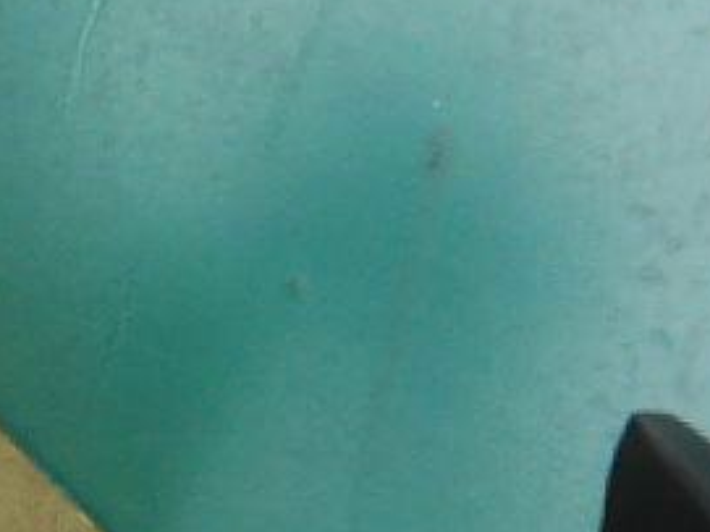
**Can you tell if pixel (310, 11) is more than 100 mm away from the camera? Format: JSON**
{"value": true}

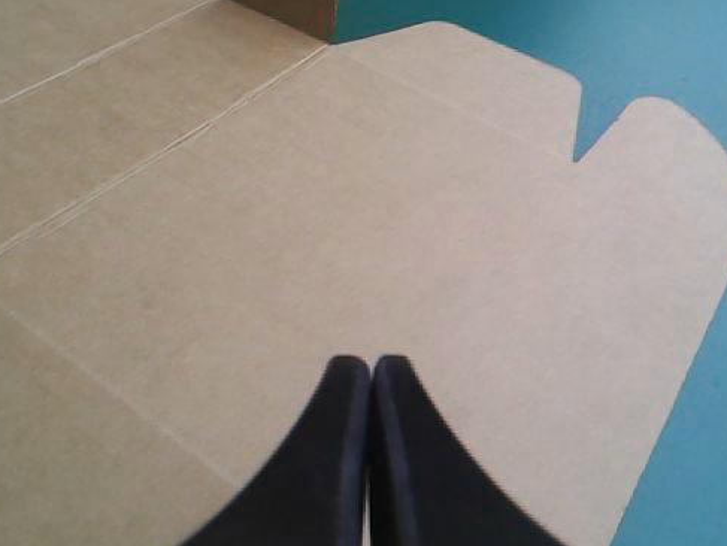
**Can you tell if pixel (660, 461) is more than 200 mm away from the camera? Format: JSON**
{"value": true}

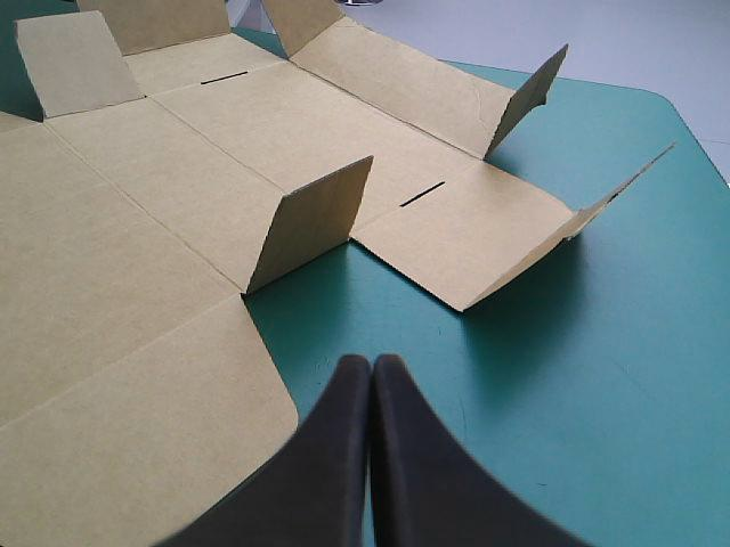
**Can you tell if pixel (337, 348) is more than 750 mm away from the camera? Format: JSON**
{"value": false}

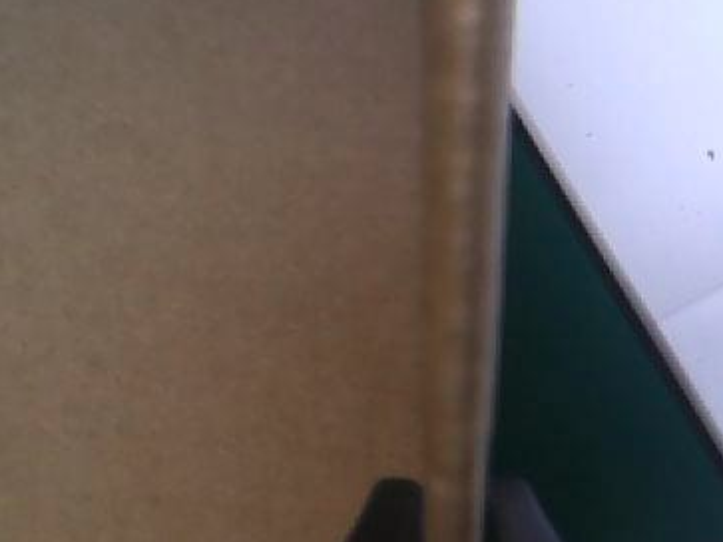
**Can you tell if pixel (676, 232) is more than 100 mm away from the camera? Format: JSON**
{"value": true}

